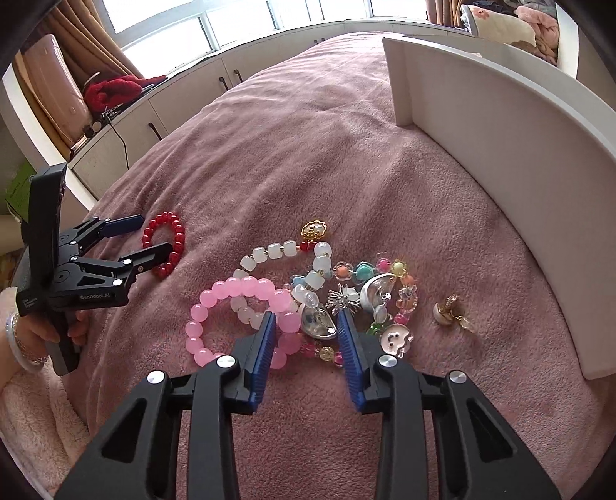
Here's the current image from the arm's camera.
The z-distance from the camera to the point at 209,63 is 637 millimetres.
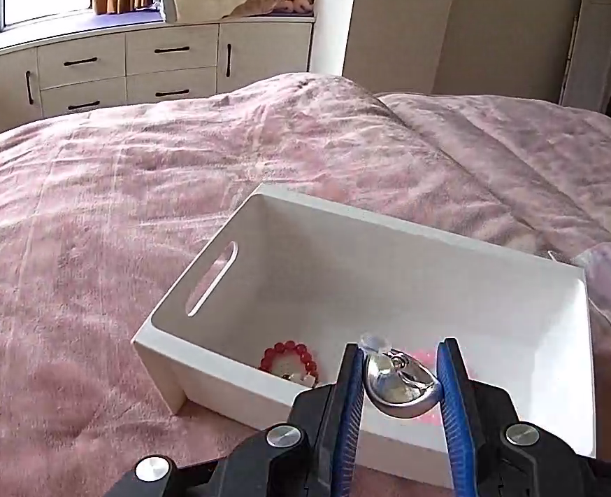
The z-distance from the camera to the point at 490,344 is 361 millimetres.
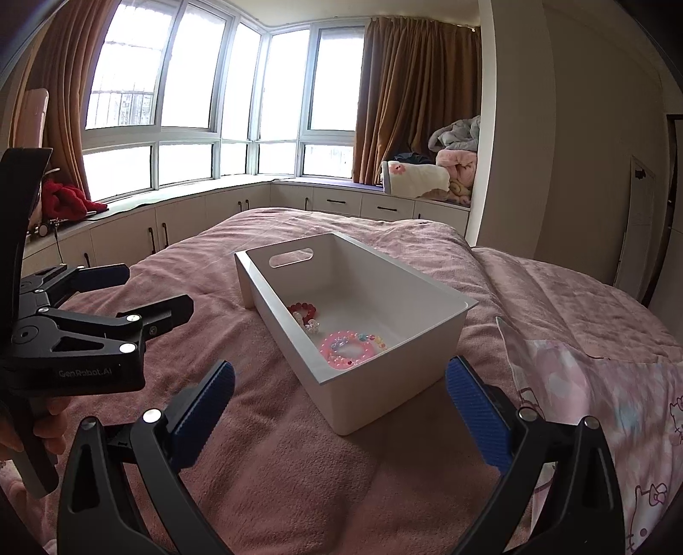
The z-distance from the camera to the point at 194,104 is 1495 millimetres.
